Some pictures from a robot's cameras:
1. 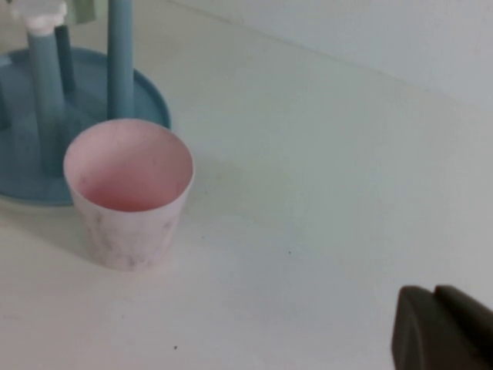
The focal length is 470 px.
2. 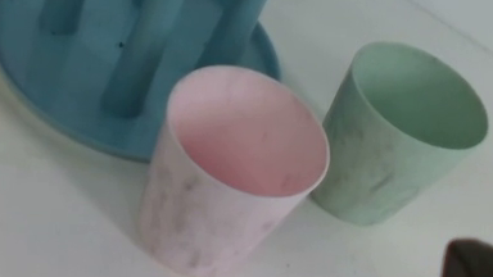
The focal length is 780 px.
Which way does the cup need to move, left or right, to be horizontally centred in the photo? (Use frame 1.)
Right
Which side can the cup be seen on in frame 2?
Right
